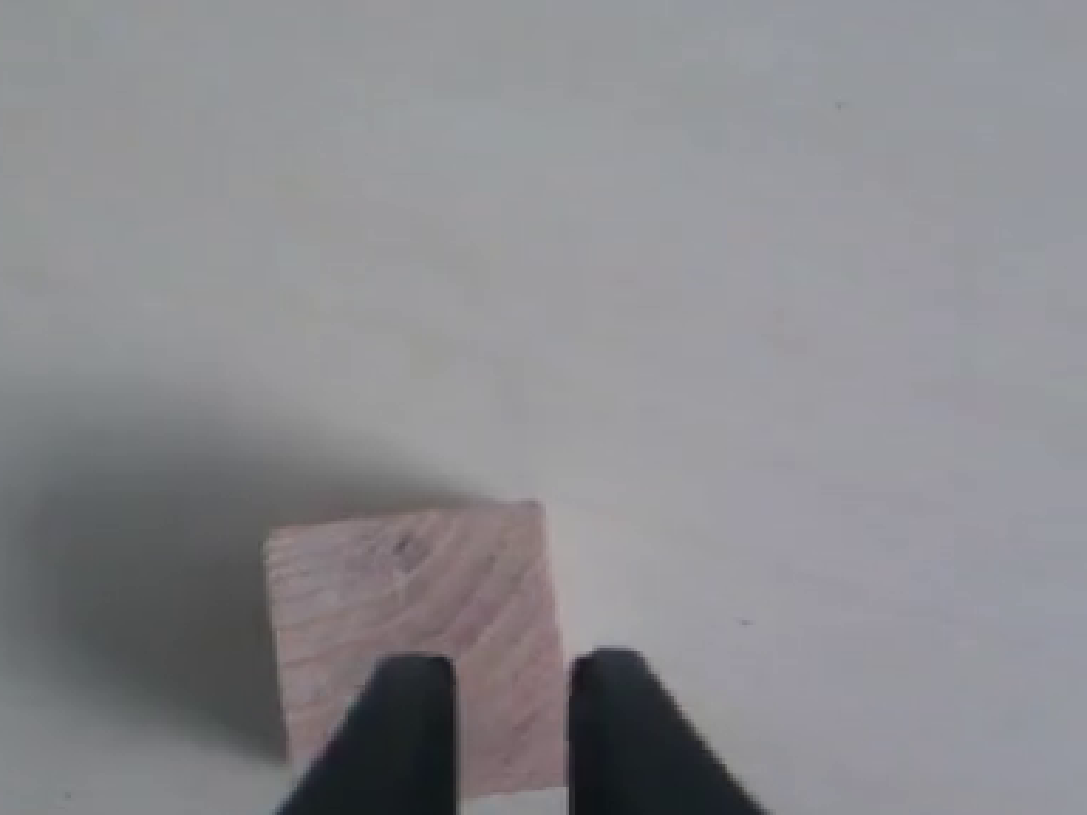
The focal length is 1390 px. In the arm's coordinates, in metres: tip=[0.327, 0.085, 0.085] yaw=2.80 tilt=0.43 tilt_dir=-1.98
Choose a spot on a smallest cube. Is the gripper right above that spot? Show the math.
Smallest cube: at (448, 581)
Spot straight below the gripper: (482, 660)
Error right in the picture ≈ -0.005 m
Error up in the picture ≈ 0.010 m
Picture right, in the arm's axes = (cos(yaw), sin(yaw)) = (cos(2.80), sin(2.80)) = (-0.942, 0.335)
Picture up, in the arm's axes = (-sin(yaw), cos(yaw)) = (-0.335, -0.942)
Move = error right × picture right + error up × picture up = -0.005 × (-0.942, 0.335) + 0.010 × (-0.335, -0.942) = (0.001, -0.011) m
Target = tip + move = (0.327, 0.085) + (0.001, -0.011) = (0.328, 0.074) m
Distance to move = √(0.001² + (-0.011)²) = 0.011 m
Lined up (within 0.02 m)? 0.011 < 0.02, so yes
